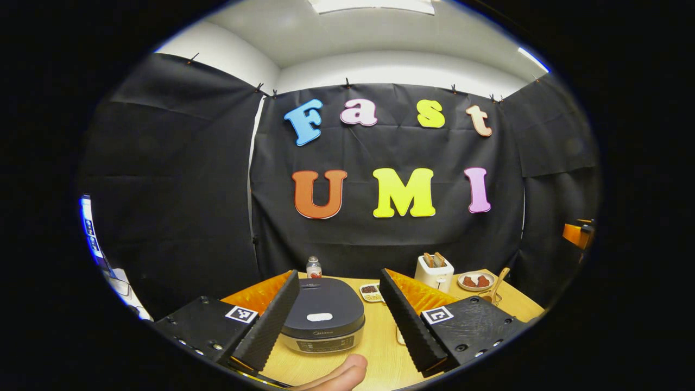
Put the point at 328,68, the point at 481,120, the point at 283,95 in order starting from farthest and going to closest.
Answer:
the point at 328,68 > the point at 283,95 > the point at 481,120

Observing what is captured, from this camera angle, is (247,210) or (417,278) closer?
(417,278)

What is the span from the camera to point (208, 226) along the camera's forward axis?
68.0 centimetres

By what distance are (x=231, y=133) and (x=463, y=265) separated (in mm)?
1660

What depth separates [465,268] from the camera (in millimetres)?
788

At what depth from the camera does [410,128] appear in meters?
0.910

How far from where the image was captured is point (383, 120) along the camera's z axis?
93.2cm

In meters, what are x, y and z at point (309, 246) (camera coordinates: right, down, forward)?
(-0.211, 0.316, 0.923)

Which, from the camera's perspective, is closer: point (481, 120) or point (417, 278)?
point (417, 278)

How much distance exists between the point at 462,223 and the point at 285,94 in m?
1.519

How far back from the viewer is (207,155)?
2.224 ft

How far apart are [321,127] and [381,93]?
48.6cm

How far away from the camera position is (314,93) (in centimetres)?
98.1

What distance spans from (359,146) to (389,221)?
1.639 ft

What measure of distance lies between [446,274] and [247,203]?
108.8 centimetres

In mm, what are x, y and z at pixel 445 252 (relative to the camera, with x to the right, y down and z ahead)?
(561, 357, 823)

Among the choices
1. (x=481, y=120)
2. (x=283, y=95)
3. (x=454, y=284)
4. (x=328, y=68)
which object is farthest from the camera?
(x=328, y=68)

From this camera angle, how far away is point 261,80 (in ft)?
4.194

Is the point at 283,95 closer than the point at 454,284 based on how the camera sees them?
No

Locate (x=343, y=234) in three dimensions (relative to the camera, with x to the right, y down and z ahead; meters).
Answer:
(-0.015, 0.231, 0.918)

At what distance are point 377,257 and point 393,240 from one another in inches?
5.44

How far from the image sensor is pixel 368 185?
3.057 ft

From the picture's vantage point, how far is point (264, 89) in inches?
37.85
